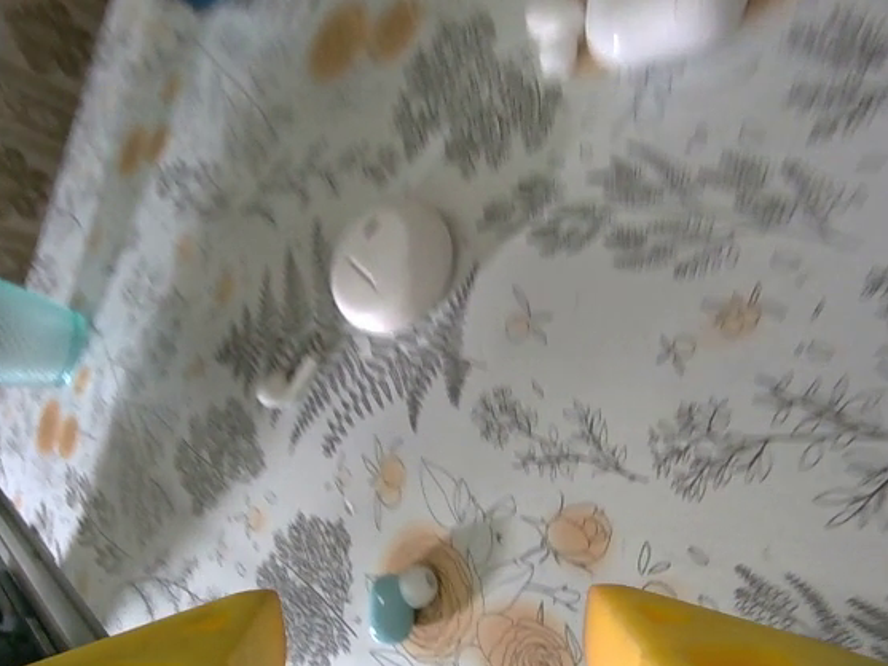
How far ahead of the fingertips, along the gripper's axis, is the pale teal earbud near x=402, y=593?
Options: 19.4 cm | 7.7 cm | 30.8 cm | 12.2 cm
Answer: 7.7 cm
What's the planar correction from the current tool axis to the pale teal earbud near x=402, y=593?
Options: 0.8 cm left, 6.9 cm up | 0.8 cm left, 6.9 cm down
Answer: 0.8 cm left, 6.9 cm down
